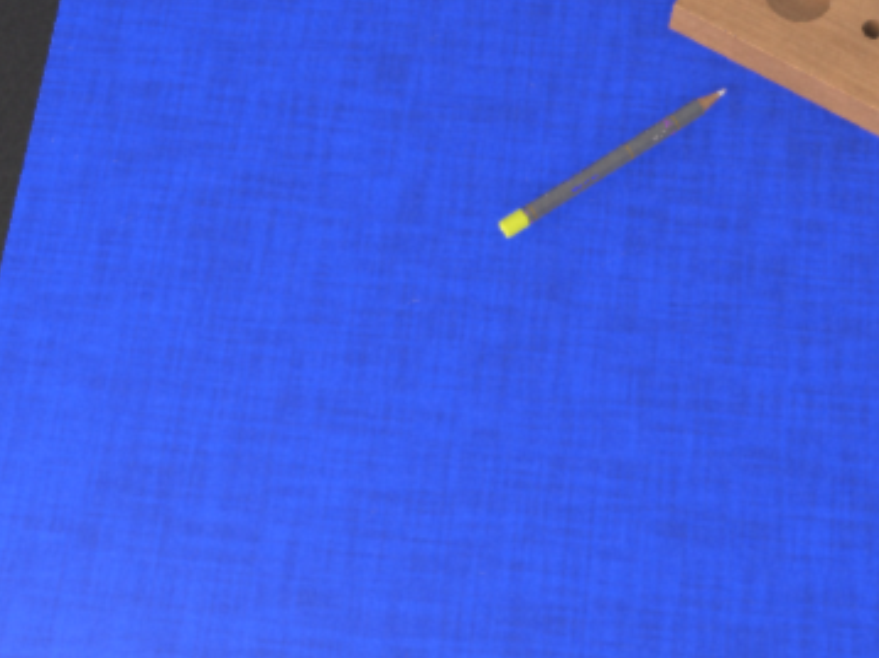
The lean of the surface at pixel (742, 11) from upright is 90°.
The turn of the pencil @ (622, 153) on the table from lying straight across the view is 32°.
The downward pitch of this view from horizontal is 77°.
